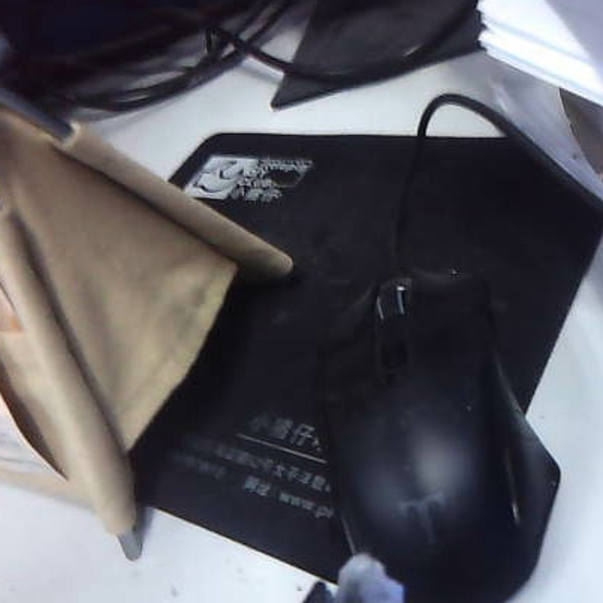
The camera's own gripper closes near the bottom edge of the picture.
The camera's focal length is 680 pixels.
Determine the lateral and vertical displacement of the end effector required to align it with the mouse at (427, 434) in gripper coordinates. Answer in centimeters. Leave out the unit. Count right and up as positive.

1.5, -3.7

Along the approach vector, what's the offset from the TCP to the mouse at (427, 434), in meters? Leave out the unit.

0.077

